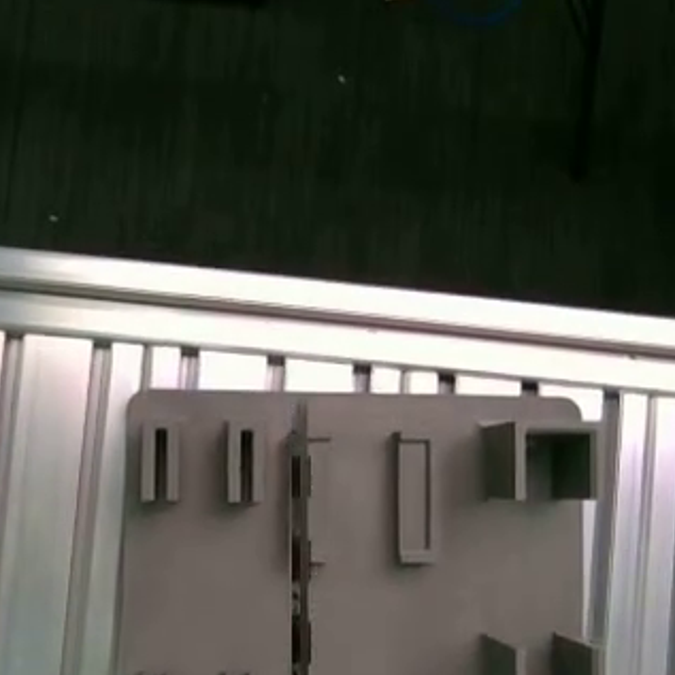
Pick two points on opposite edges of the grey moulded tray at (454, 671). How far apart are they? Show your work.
Physical span ≈ 20.6 cm
Edges: (120, 632), (580, 635)
Span in the image = √((580 − 120)² + (635 − 632)²) = 460 px
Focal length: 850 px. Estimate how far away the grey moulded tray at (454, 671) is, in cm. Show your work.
Depth = focal length × physical span / span in the image = 850 × 20.6 / 460 = 38.1 cm
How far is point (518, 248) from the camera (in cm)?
124.8
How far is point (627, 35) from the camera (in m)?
1.283
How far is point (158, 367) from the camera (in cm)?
38.0
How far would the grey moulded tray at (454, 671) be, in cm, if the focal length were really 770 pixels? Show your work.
Depth = focal length × physical span / span in the image = 770 × 20.6 / 460 = 34.5 cm
